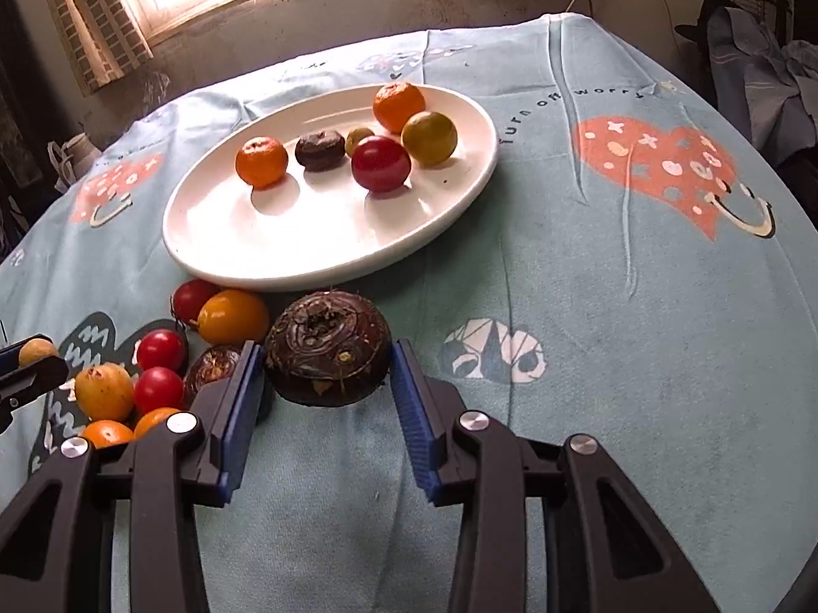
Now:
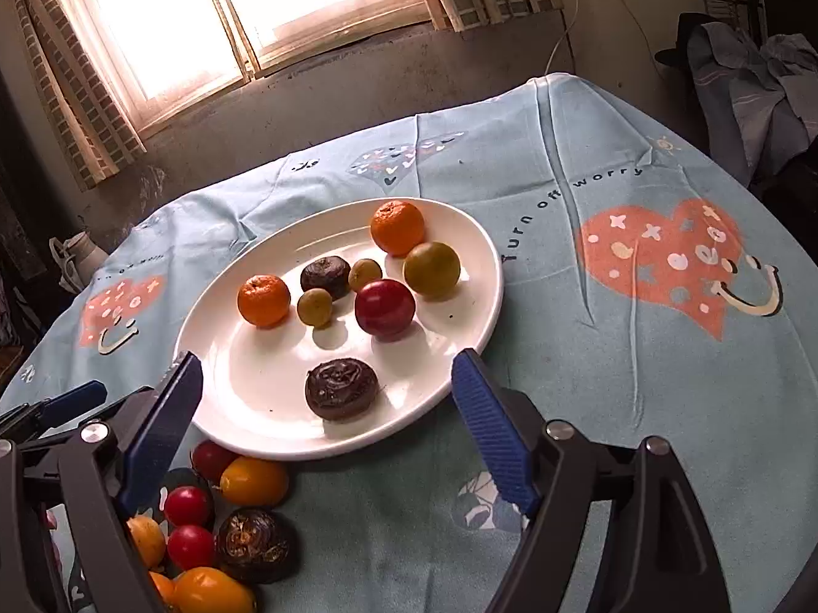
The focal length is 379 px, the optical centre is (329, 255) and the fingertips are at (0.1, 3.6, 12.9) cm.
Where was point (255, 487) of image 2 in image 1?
[232, 321]
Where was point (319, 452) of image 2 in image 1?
[302, 281]
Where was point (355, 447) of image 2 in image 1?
[339, 280]
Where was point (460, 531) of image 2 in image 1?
[446, 378]
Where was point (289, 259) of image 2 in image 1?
[288, 132]
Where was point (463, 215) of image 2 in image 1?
[464, 99]
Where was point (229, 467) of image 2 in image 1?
[208, 302]
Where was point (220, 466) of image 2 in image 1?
[199, 304]
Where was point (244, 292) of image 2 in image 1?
[243, 151]
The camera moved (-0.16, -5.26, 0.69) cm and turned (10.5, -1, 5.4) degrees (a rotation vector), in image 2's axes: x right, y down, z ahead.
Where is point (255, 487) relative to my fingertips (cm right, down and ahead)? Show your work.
In image 1: (232, 321)
Lens distortion: too large to triangulate
Depth ≈ 17.2 cm
Right of the camera ≈ -4.0 cm
Down from the camera ≈ 12.4 cm
From the fingertips = (right, down, depth) - fingertips = (-4.0, 12.4, 17.2) - (0.1, 3.6, 12.9) = (-4.1, 8.8, 4.3) cm
Is that point where the fingertips would close? no
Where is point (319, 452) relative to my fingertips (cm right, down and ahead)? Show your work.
In image 1: (302, 281)
Lens distortion: too large to triangulate
Depth ≈ 16.6 cm
Right of the camera ≈ -0.5 cm
Down from the camera ≈ 9.6 cm
From the fingertips = (right, down, depth) - fingertips = (-0.5, 9.6, 16.6) - (0.1, 3.6, 12.9) = (-0.6, 6.0, 3.7) cm
Is that point where the fingertips would close? no
